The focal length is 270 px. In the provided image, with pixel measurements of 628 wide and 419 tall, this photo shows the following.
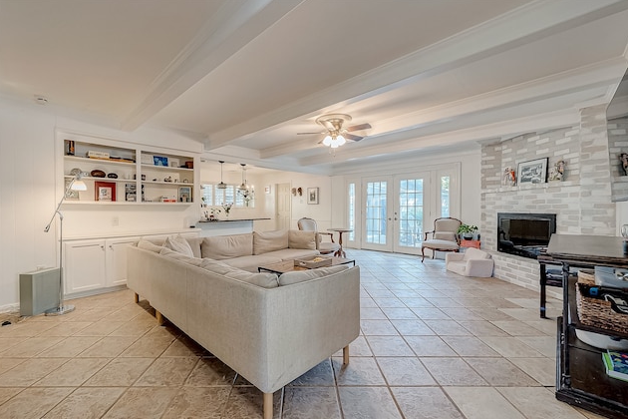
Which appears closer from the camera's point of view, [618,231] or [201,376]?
[201,376]

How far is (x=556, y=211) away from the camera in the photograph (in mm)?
3883

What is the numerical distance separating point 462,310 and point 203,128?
4427 mm

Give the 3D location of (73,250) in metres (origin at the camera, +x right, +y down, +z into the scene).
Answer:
(-3.07, 0.53, 3.45)

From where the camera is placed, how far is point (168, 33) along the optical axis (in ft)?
6.61

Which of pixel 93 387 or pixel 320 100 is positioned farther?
pixel 320 100

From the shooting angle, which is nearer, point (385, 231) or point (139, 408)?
point (139, 408)

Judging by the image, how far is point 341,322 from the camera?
1.98m

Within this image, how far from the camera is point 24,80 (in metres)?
2.74

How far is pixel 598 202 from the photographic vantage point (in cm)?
322

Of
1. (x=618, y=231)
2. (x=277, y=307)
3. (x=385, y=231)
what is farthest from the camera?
(x=385, y=231)

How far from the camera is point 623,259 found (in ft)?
4.65

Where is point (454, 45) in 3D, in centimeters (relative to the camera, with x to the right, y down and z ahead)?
(105, -122, 203)

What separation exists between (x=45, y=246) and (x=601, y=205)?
677 cm

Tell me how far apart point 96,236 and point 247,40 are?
344 centimetres

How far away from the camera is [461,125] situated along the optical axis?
4167 mm

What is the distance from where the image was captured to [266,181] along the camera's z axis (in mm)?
9835

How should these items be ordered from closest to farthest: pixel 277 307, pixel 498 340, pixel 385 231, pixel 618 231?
pixel 277 307, pixel 498 340, pixel 618 231, pixel 385 231

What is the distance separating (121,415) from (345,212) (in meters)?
6.84

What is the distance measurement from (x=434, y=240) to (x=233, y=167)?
5802 millimetres

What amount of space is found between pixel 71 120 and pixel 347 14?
3.90m

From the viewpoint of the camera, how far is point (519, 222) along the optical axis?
14.5ft

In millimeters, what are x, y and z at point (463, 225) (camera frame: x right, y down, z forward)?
(3096, 342, 5650)
